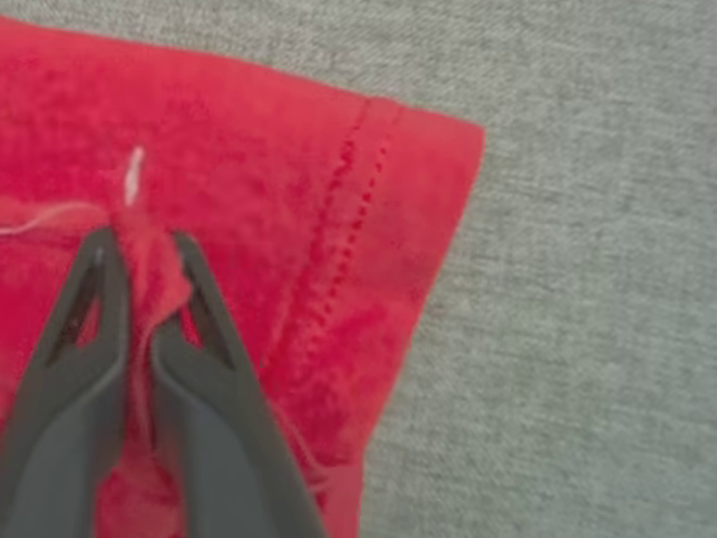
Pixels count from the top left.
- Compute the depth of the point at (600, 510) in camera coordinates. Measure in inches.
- The camera is 5.3 inches from the point at (600, 510).
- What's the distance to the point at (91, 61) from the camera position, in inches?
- Close to 4.5 inches.
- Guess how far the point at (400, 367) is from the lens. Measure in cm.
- Estimated at 13.3 centimeters.
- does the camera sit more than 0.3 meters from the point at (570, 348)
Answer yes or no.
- no
